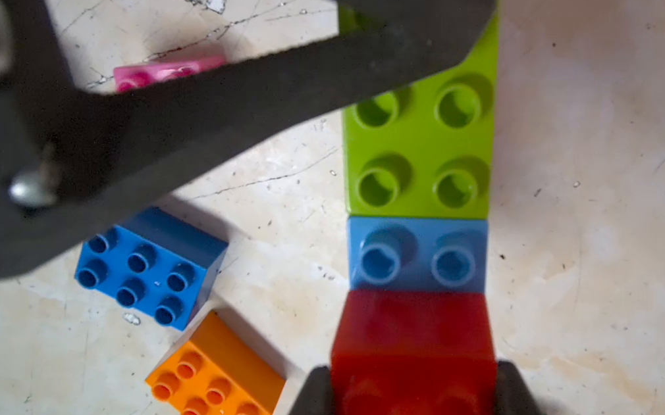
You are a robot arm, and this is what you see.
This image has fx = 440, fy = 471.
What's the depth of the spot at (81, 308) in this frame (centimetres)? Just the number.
23.4

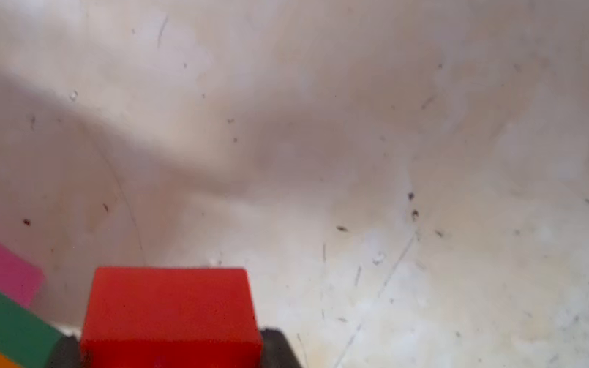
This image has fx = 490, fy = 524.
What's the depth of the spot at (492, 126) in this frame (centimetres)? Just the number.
17.0

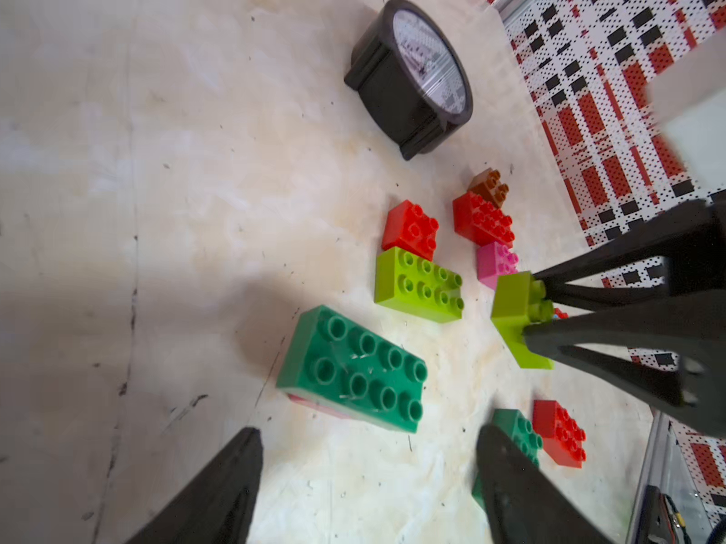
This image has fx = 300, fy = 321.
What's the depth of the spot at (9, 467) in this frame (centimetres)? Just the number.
9.2

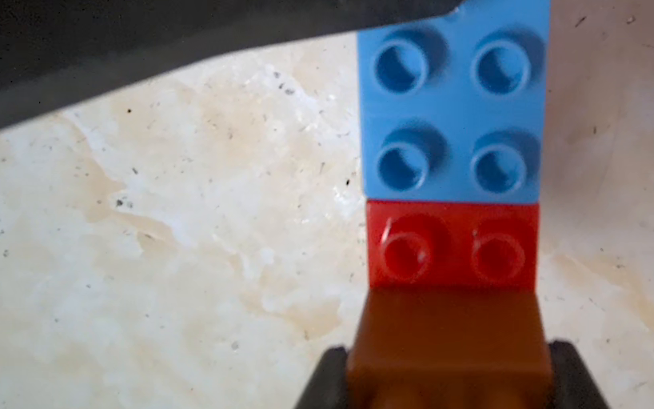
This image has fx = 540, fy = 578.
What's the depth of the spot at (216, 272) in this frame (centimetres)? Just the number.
21.1

